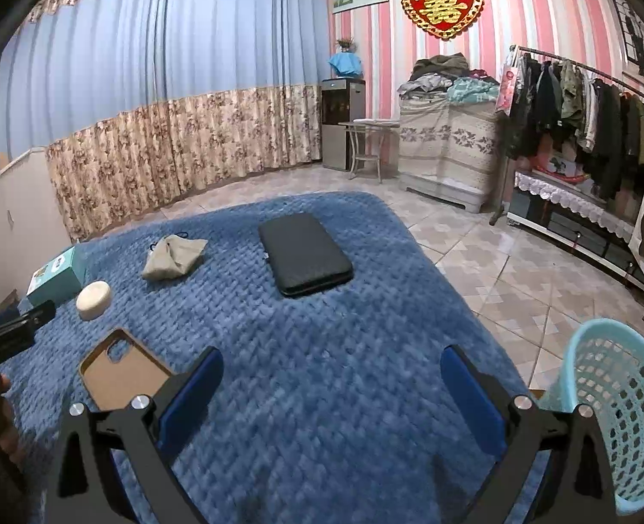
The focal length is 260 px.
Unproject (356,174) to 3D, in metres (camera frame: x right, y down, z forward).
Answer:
(0.344, -0.878, 2.543)

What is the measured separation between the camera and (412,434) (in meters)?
0.135

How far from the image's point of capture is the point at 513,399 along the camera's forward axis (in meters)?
0.058

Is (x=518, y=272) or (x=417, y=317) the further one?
(x=518, y=272)

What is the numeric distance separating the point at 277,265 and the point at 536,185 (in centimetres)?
189.8

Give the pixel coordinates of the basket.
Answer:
[618,417]

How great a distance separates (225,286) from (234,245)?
0.086 metres

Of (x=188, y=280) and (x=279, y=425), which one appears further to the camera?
(x=188, y=280)

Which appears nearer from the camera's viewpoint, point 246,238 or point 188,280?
point 188,280

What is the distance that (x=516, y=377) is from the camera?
0.159 meters

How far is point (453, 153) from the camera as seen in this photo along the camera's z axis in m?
1.622

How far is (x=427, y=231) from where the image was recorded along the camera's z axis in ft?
4.807

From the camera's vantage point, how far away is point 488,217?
1.664 metres

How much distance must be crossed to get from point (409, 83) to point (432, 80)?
0.196 metres

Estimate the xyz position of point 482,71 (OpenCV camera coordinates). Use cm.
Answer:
(122.4, -149.3, 136.2)

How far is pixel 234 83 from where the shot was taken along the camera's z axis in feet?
6.540

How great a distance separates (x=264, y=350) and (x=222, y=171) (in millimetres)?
2561

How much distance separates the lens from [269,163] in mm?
2655
